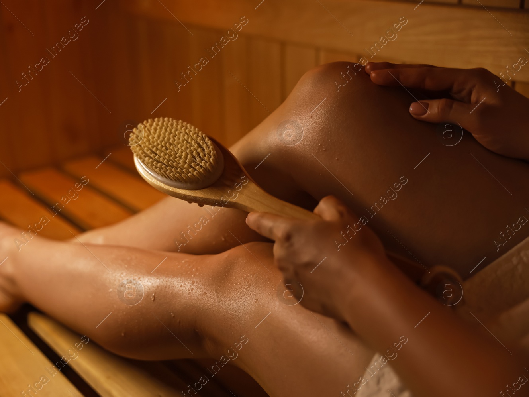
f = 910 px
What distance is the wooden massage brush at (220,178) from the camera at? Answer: About 35.7 inches.
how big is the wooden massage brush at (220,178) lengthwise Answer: About 14.2 inches.
